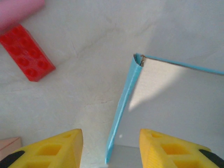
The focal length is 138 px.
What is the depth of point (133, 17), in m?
0.195
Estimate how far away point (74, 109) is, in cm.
18.5
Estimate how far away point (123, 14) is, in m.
0.193
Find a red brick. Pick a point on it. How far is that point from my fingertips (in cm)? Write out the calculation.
Where the fingertips would meet: pixel (111, 136), depth ≈ 9.3 cm
Red brick: pixel (26, 52), depth ≈ 16.2 cm
Ahead = object depth - fingertip depth = 16.2 - 9.3 = 6.9 cm
Right of the fingertips ≈ -10.0 cm
Down from the fingertips ≈ -7.3 cm
Straight-line distance = sqrt(ahead^2 + right^2 + down^2) = sqrt(6.9^2 + (-10.0)^2 + (-7.3)^2) = 14.2 cm
